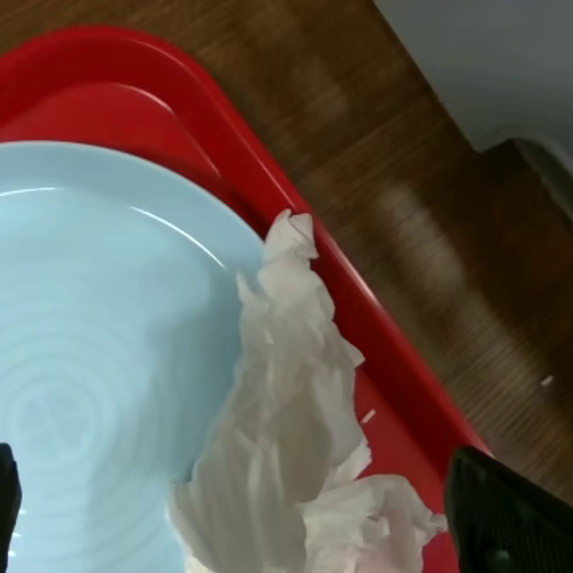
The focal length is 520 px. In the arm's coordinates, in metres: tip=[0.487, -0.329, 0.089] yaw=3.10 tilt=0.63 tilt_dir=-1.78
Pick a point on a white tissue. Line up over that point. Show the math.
White tissue: at (272, 511)
Where the gripper would land: (211, 437)
Gap right in the image ≈ 0.015 m
Gap up in the image ≈ -0.016 m
Image right, in the arm's axes = (cos(yaw), sin(yaw)) = (cos(3.10), sin(3.10)) = (-0.999, 0.042)
Image up, in the arm's axes = (-sin(yaw), cos(yaw)) = (-0.042, -0.999)
Move = gap right * image right + gap up * image up = 0.015 * (-0.999, 0.042) + (-0.016) * (-0.042, -0.999) = (-0.014, 0.017) m
Goal = tip + move = (0.487, -0.329) + (-0.014, 0.017) = (0.473, -0.312) m
Length of the move = sqrt((-0.014)^2 + 0.017^2) = 0.022 m
Lined up before moving (within 0.02 m)? 0.022 >= 0.02, so no
